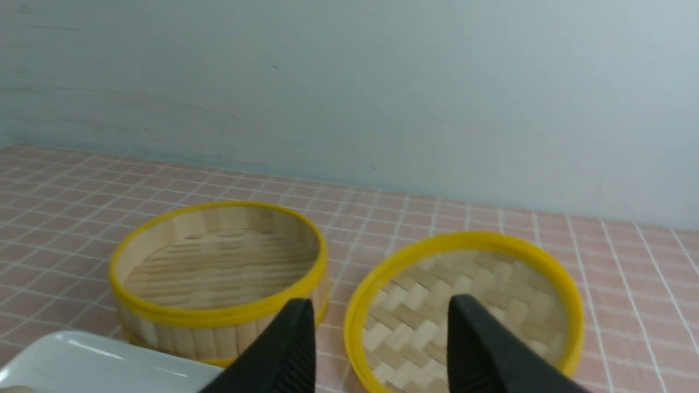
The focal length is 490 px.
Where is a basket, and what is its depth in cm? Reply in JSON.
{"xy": [209, 268], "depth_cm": 57.1}
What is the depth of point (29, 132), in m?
1.02
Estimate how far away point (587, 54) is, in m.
0.65
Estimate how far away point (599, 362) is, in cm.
49.1
